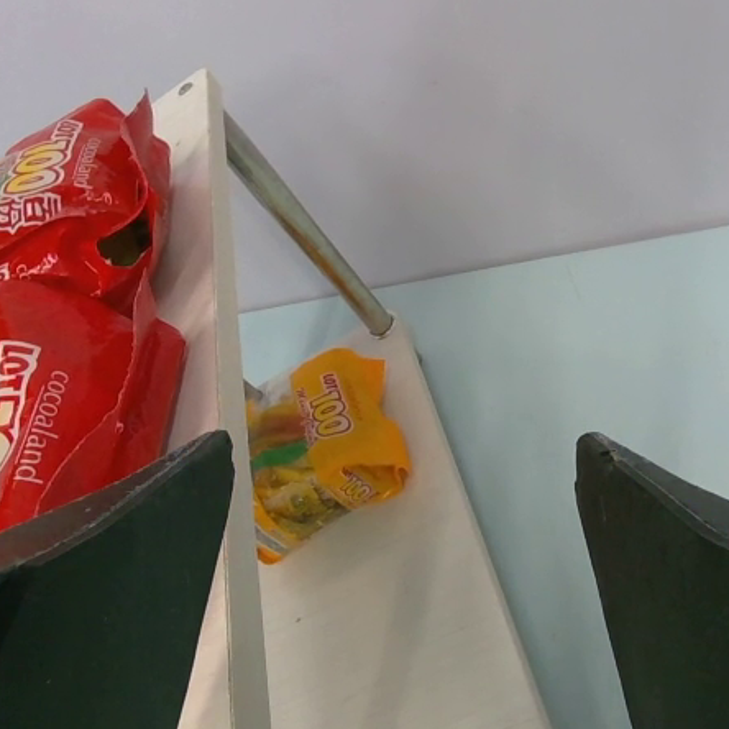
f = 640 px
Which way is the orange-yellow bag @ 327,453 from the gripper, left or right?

left

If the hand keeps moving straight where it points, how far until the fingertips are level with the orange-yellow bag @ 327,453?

roughly 18.2 cm

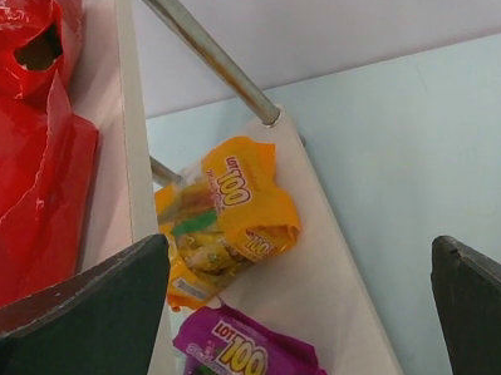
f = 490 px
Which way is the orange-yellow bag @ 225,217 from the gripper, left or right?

left

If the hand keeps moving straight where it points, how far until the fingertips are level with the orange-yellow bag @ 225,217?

roughly 20.0 cm

